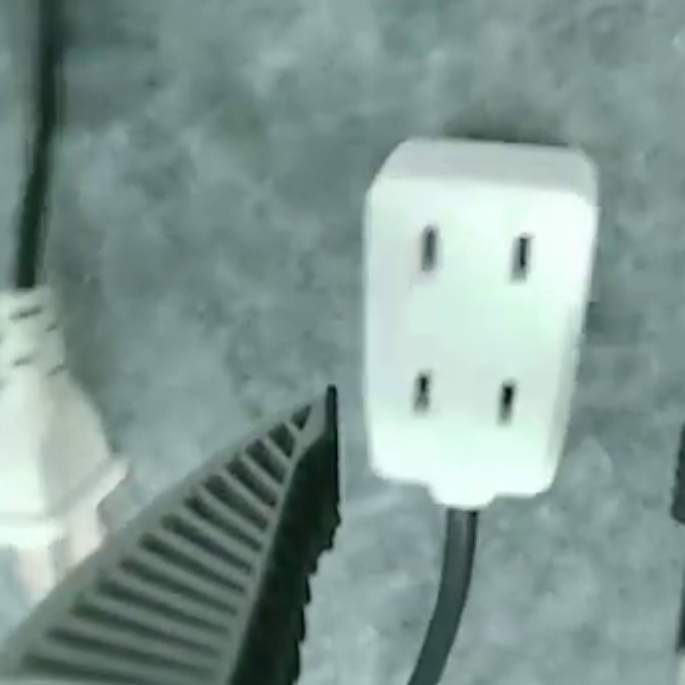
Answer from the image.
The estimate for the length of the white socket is 6 centimetres.
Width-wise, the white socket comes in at 3 centimetres.
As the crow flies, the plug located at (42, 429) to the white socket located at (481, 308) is 8 centimetres.
